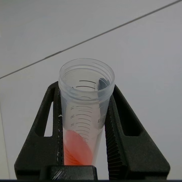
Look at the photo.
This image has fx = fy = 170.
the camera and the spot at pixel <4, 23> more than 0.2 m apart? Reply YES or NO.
YES

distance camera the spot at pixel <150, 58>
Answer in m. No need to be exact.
0.35

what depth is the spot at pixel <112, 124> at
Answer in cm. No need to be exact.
9

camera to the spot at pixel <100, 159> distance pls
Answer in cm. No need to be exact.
32

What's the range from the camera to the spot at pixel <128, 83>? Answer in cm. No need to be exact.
35

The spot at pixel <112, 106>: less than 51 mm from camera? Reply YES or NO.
NO

